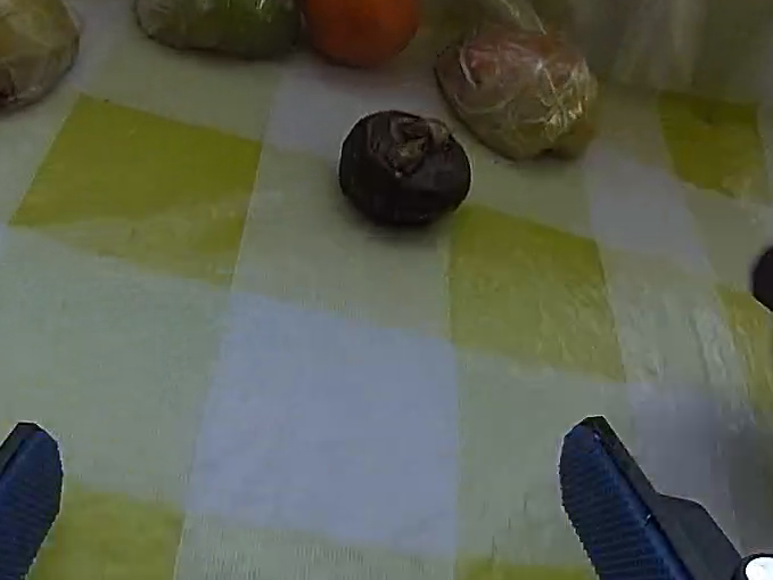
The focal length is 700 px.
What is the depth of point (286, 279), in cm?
17.5
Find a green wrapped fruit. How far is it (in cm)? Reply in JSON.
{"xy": [220, 6], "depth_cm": 21.4}
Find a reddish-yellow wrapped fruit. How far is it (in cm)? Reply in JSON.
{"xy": [521, 91], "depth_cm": 22.8}
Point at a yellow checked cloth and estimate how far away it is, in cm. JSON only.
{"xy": [311, 357], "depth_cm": 16.2}
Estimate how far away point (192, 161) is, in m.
0.193
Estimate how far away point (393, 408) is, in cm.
15.9
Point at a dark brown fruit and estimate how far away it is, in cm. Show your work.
Location: (404, 169)
Edge pixels: (338, 170), (470, 170)
Size in pixels = 470 - 338 = 132 px
Actual size ≈ 3.7 cm
Depth = focal length * actual size / size in pixels = 700 * 3.7 / 132 = 19.6 cm
